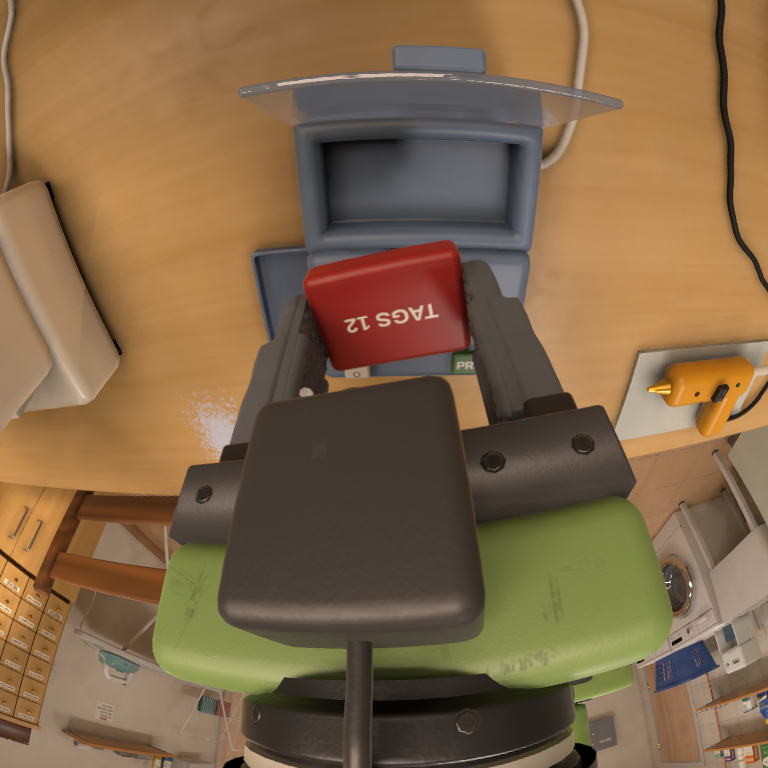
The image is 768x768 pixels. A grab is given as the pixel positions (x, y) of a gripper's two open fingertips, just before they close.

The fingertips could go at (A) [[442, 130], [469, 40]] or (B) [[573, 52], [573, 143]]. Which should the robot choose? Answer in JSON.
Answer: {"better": "A", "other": "off_balance"}

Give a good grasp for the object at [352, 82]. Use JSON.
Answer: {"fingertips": [[430, 32], [430, 128]]}

